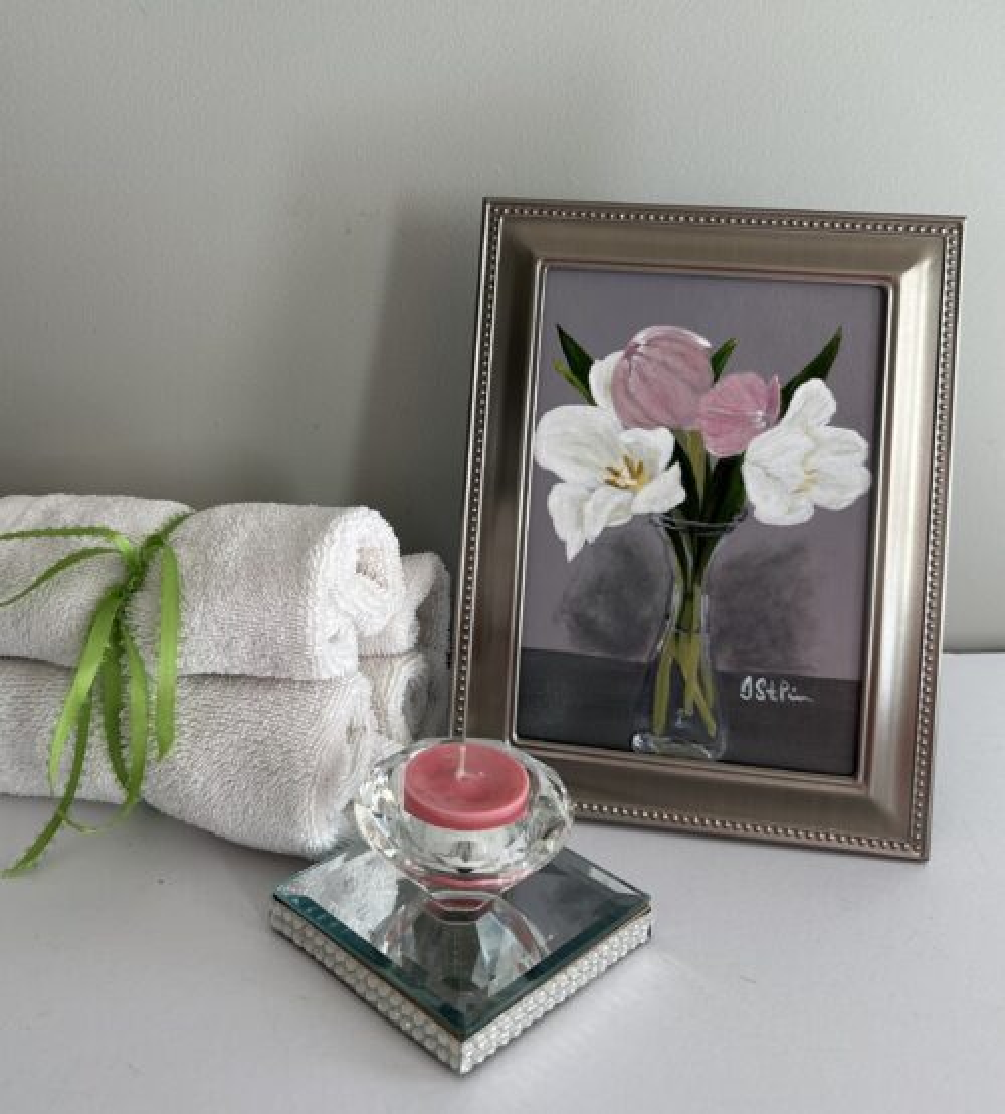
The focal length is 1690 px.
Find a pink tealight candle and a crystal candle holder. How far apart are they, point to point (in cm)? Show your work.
Pink tealight candle: pixel (465, 787), depth ≈ 55.5 cm
Crystal candle holder: pixel (463, 817), depth ≈ 54.3 cm
Gap in the image plane ≈ 0.8 cm
Depth gap = 55.5 - 54.3 = 1.2 cm
Distance = √(gap in the image plane² + depth gap²) = √(0.8² + 1.2²) = 1.4 cm
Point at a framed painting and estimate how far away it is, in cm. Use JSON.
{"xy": [712, 515], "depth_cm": 62.5}
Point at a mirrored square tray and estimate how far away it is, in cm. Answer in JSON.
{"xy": [489, 984], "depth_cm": 52.9}
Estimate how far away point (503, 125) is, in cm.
67.2
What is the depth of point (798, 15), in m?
0.645
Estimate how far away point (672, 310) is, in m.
0.630
